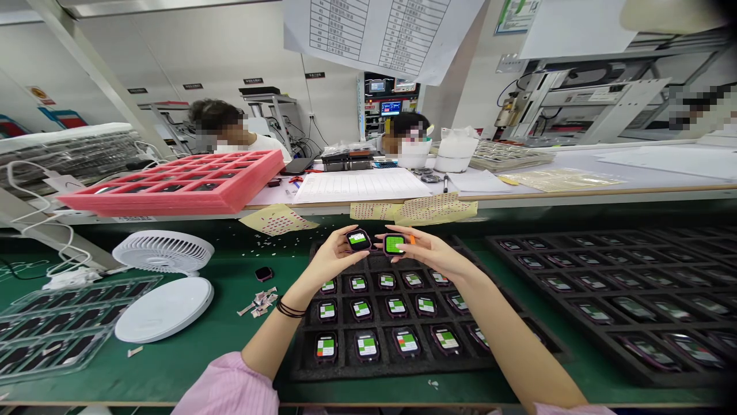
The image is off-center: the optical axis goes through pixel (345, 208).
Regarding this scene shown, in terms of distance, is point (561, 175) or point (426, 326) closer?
point (426, 326)

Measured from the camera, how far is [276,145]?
1.171m

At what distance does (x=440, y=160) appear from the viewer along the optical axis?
0.530 metres

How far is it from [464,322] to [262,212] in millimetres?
498

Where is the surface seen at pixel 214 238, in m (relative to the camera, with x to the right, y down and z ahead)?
(-0.484, 0.147, 0.679)

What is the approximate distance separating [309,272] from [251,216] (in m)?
0.262

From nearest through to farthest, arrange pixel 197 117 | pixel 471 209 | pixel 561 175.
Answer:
pixel 471 209 → pixel 561 175 → pixel 197 117

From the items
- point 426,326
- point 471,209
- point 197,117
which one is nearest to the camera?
point 426,326

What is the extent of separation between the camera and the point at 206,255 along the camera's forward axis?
44.0cm

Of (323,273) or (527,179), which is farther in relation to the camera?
(527,179)

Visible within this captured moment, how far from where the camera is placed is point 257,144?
3.684 ft

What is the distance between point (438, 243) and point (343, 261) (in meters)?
0.150

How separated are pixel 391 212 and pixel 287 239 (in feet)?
1.327

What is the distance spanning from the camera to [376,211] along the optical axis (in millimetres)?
424

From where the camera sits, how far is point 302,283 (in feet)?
0.856

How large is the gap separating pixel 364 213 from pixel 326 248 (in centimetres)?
17.0

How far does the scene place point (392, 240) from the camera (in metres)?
0.312

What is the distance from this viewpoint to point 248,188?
0.420 meters

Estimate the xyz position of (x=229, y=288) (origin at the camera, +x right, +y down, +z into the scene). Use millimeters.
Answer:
(-289, 264, 458)

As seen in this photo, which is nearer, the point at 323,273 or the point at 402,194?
the point at 323,273

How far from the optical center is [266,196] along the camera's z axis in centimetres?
44.7

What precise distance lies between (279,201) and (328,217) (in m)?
0.359

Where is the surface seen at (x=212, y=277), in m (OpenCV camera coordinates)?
(-0.357, 0.244, 0.492)
